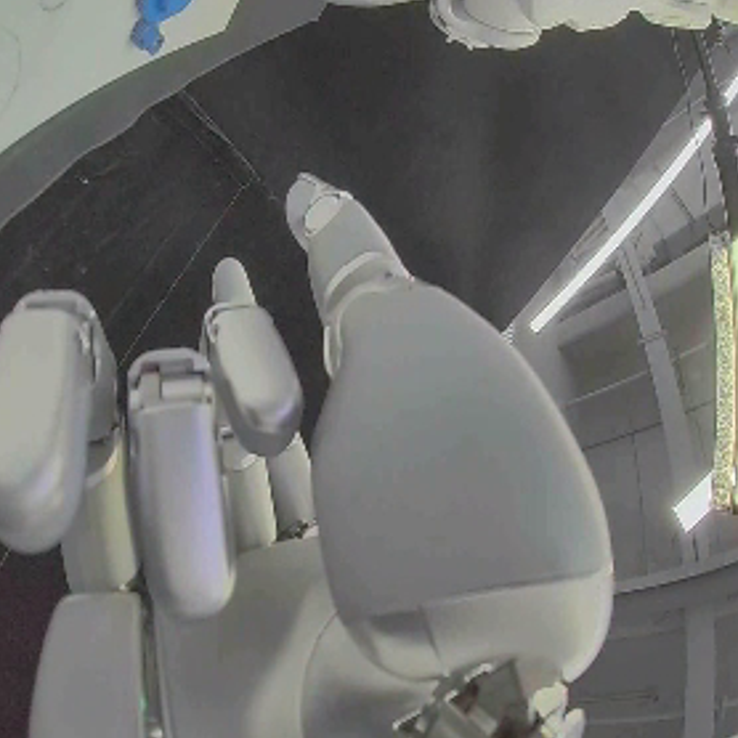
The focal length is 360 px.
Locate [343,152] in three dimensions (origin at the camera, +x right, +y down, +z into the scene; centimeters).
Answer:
(-6.8, -50.4, 96.1)

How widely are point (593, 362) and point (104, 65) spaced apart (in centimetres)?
315.0

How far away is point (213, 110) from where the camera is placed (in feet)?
2.671

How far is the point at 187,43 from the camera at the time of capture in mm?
272

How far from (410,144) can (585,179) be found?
2.252 ft

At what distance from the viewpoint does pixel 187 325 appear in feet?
2.495

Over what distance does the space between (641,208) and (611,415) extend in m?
1.274

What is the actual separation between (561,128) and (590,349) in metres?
2.051

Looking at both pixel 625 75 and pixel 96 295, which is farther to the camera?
pixel 625 75

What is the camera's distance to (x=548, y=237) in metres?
1.225

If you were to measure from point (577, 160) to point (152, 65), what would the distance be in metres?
1.308

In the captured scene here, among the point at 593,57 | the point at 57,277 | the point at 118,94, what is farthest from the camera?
the point at 593,57

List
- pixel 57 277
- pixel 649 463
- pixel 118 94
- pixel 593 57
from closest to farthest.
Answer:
1. pixel 118 94
2. pixel 57 277
3. pixel 593 57
4. pixel 649 463

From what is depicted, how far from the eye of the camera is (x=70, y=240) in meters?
0.536

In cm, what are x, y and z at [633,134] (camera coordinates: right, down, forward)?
(101.2, -66.9, 102.2)

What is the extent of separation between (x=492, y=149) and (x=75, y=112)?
112.6 centimetres

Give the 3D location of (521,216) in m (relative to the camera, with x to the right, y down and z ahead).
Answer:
(0.552, -0.424, 1.169)

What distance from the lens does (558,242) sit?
124.4 cm

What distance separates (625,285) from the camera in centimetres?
244.1

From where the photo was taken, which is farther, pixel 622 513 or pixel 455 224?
pixel 622 513

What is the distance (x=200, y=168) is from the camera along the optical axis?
2.504 feet

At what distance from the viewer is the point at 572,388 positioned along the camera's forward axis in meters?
2.660

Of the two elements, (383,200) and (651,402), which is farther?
(651,402)
